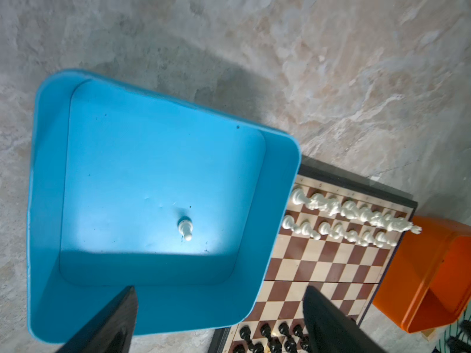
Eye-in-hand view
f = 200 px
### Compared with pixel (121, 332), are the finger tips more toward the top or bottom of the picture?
top

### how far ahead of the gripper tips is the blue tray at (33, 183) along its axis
1.7 inches

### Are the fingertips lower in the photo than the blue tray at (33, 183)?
yes

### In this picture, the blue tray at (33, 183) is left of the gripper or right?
left

